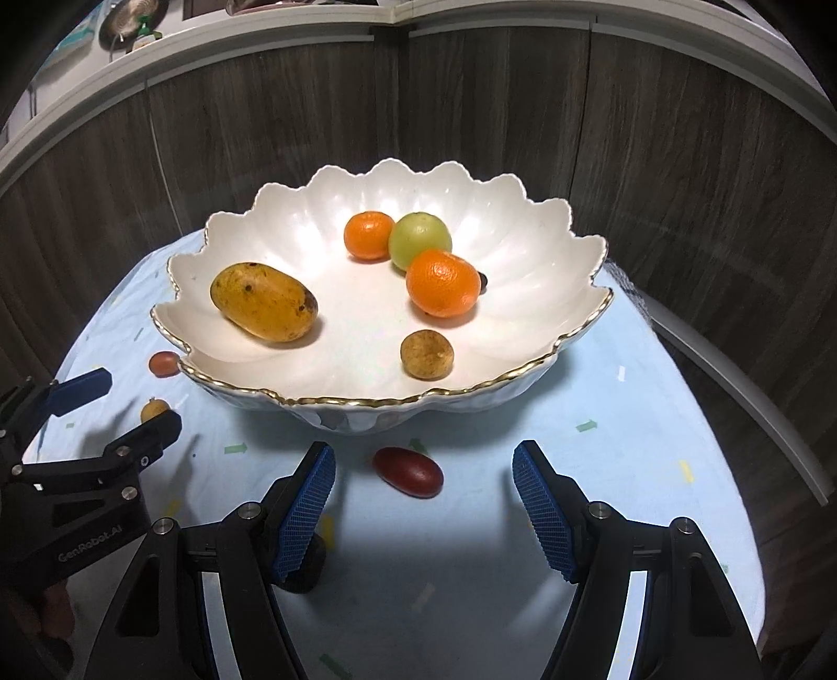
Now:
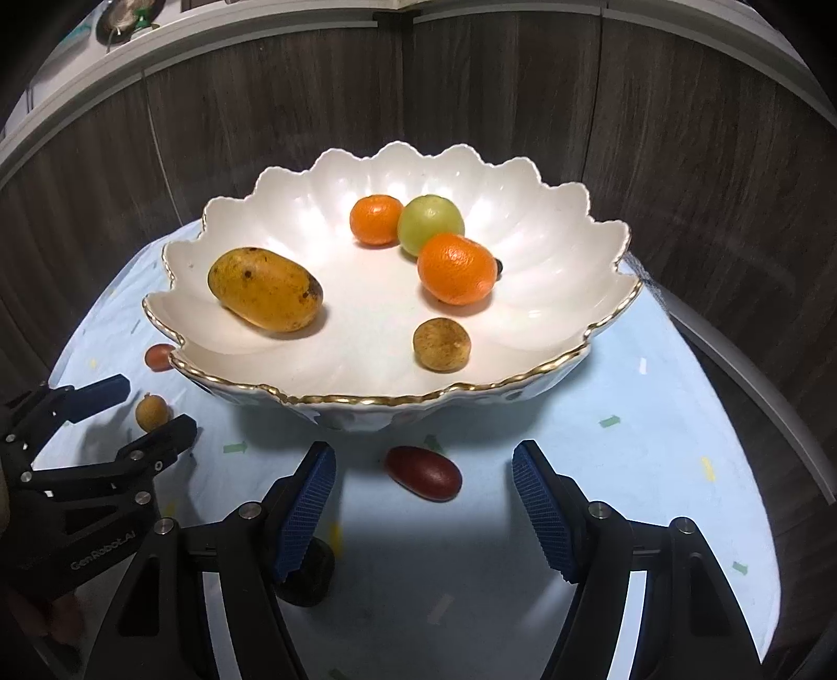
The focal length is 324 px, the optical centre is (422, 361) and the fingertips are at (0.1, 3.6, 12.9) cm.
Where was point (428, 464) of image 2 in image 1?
[411, 463]
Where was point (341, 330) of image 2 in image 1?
[334, 341]
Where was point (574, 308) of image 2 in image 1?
[550, 319]
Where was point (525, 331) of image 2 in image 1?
[506, 341]
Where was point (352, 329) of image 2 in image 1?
[344, 339]
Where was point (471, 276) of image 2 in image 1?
[455, 290]
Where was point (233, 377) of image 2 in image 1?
[236, 382]
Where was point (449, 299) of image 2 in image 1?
[435, 312]
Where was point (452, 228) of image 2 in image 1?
[439, 245]
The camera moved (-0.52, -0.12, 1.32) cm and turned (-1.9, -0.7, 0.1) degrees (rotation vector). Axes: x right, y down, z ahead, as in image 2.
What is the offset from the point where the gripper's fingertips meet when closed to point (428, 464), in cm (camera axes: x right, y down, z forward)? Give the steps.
Match in image 1: (411, 463)
Lens distortion: small
Without the rotation = (411, 463) rotated by (1.9, 0.7, -0.1) degrees = (415, 451)
Parallax in x = 415 - 428 = -13 px
Pixels from centre = 415 - 422 = -7 px
Depth = (focal length · move right - pixels from centre · move ahead) / parallax = (324 · (-0.52) - (-7) · 1.32) / (-13) = (-168.48 - (-9.24)) / (-13) = -159.24 / (-13) = 12.2 cm
Right of the camera = (x - centre x) · depth / focal length = (428 - 422) · 12.2 / 324 = 0.2 cm
Down from the camera = (y - centre y) · depth / focal length = (464 - 361) · 12.2 / 324 = 3.9 cm
From the fingertips = (right, down, depth) - fingertips = (0.2, 3.9, 12.2) - (0.1, 3.6, 12.9) = (0.1, 0.3, -0.7) cm
Between the fingers? yes
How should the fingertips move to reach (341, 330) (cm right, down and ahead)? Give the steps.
Match in image 1: (334, 341)
Lens distortion: small
Without the rotation = (334, 341) rotated by (1.9, 0.7, -0.1) degrees = (338, 330)
Parallax in x = 338 - 341 = -3 px, too small to triangulate
Depth ≈ 18.3 cm
Right of the camera = (x - centre x) · depth / focal length = (341 - 422) · 18.3 / 324 = -4.6 cm
Down from the camera = (y - centre y) · depth / focal length = (330 - 361) · 18.3 / 324 = -1.8 cm
From the fingertips = (right, down, depth) - fingertips = (-4.6, -1.8, 18.3) - (0.1, 3.6, 12.9) = (-4.7, -5.4, 5.4) cm
Between the fingers? no
